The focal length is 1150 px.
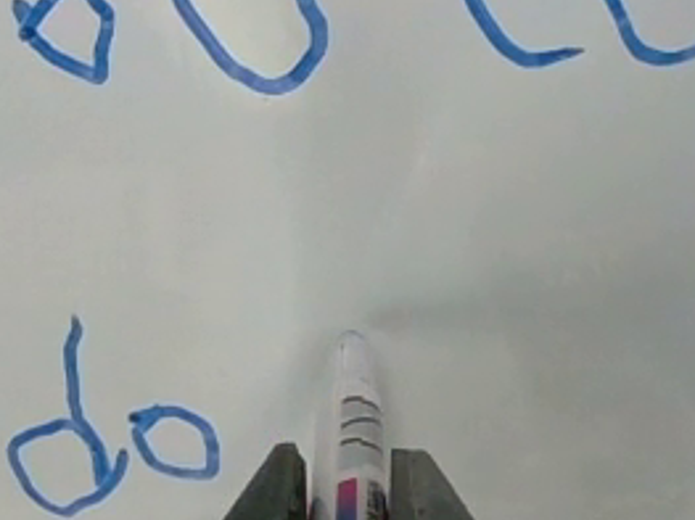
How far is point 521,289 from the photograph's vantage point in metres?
0.22

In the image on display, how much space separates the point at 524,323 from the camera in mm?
221

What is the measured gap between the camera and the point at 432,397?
23.1 centimetres

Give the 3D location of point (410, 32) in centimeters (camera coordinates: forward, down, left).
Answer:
(19.8, -3.8, -1.1)

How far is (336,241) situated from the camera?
0.718ft

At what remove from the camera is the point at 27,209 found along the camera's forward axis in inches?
8.86

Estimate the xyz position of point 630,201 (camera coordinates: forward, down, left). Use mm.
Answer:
(207, -10, -51)

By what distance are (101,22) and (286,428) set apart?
0.296 feet

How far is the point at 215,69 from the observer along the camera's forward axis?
8.13 inches

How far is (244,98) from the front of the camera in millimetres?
208

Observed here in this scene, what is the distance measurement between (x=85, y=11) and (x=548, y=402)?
0.377 ft

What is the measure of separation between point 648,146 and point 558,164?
0.02 m

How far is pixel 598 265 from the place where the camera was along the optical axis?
214 mm

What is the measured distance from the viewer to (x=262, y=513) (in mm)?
116

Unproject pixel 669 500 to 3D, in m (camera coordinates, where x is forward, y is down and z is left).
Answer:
(0.234, 0.050, -0.067)
